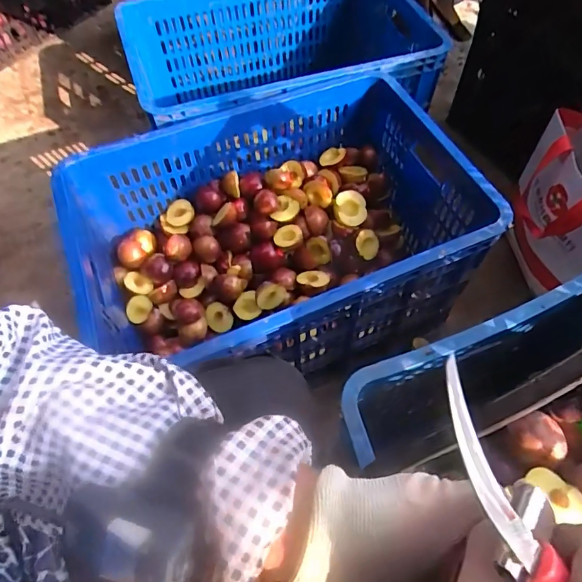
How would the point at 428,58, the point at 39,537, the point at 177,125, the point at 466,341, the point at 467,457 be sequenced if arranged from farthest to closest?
the point at 428,58 → the point at 177,125 → the point at 466,341 → the point at 39,537 → the point at 467,457

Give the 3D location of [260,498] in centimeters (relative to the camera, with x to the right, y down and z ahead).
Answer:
(-1.4, 9.7, 21.5)

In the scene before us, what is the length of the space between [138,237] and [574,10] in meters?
0.818

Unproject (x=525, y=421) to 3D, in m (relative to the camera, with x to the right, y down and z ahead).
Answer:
(0.216, 0.119, 0.412)

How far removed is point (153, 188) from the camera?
71.8cm

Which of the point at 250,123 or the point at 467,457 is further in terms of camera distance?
the point at 250,123

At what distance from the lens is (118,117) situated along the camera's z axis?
3.646ft

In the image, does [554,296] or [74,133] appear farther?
[74,133]

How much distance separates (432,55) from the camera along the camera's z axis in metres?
0.736

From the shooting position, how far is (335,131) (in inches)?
31.05

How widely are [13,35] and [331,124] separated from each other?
0.977m

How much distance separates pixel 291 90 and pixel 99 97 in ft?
2.302

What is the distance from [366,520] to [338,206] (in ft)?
1.875

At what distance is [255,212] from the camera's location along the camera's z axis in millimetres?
731

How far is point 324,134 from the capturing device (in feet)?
2.593

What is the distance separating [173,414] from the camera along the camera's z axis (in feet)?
0.892

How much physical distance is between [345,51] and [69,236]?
0.802 metres

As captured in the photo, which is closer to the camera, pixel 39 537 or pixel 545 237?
pixel 39 537

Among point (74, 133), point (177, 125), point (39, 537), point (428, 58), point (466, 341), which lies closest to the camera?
point (39, 537)

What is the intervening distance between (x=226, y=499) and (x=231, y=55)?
1005 mm

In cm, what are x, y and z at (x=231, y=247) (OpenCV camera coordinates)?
(-10.0, -7.4, 75.0)

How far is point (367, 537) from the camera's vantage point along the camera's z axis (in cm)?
22.6

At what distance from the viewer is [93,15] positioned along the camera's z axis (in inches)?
48.76
